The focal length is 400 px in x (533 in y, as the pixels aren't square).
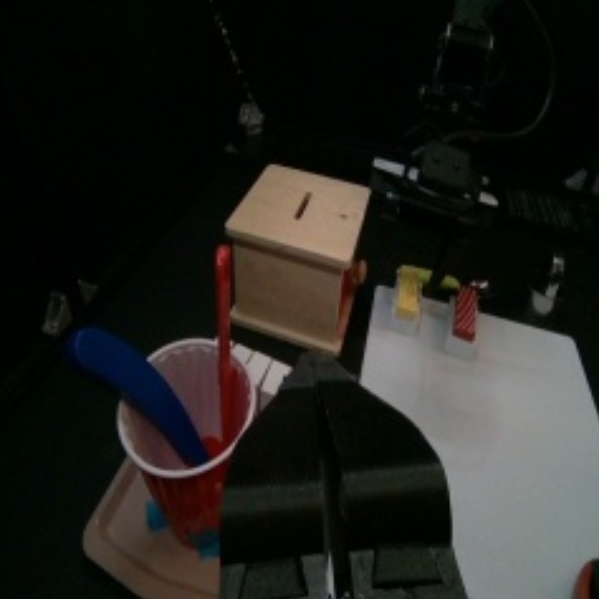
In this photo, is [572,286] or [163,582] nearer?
[163,582]

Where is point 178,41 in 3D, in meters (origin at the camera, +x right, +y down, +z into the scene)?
(-0.185, -0.295, 0.608)

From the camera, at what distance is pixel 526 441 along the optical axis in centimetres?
40.1

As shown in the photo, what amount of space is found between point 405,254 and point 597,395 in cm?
27.8

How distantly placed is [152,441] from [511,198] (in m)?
0.702

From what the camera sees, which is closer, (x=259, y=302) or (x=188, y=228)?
(x=259, y=302)

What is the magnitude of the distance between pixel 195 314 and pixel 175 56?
1.033ft

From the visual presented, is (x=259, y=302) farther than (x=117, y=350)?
Yes

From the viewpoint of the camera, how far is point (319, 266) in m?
0.421

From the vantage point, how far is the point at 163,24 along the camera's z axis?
1.865ft

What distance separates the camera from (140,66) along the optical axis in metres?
0.537

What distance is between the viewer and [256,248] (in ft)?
1.436

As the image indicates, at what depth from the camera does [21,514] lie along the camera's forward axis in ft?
1.096

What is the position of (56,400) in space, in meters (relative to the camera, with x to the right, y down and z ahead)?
(-0.251, 0.079, 0.409)

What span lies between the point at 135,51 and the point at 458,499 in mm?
551

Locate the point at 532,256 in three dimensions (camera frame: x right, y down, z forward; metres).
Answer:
(0.368, -0.051, 0.619)

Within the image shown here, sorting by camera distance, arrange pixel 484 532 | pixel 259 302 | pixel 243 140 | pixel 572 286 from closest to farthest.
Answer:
pixel 484 532
pixel 259 302
pixel 572 286
pixel 243 140

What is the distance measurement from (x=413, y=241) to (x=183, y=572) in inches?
18.97

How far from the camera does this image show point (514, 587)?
312 mm

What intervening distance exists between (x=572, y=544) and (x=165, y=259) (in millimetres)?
531

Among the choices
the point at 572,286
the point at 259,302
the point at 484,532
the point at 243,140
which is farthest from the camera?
the point at 243,140

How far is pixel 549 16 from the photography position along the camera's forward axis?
665mm

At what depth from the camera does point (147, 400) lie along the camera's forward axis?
277 millimetres
